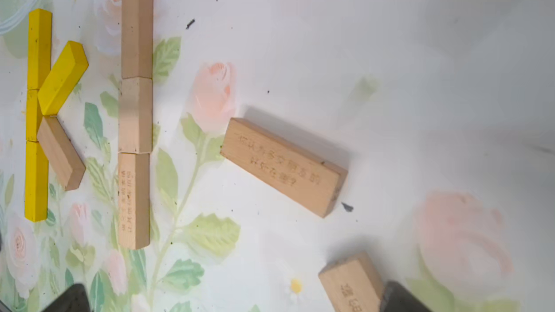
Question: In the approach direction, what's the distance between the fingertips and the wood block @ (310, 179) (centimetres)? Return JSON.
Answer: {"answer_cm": 7.0}

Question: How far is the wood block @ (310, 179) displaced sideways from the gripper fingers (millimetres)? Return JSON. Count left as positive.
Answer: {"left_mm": -41}

